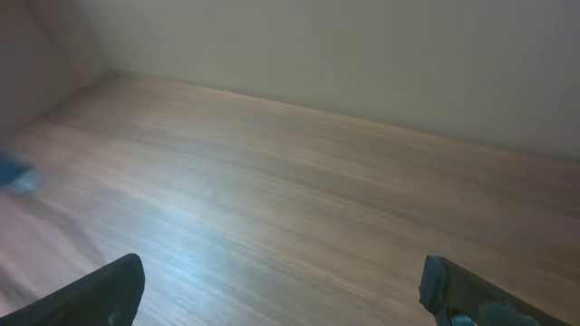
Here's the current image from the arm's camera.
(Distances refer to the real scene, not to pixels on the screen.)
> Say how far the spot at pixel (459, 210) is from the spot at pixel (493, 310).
Around 502 mm, point to point.
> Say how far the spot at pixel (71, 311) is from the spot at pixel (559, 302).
Around 548 mm, point to point.
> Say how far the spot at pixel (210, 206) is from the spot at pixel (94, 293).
Around 500 mm, point to point.
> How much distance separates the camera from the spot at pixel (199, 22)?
Close to 710 mm.
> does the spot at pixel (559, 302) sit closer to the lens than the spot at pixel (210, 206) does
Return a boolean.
True
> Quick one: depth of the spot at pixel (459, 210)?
The depth is 498 mm.
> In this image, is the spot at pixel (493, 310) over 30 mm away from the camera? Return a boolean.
True
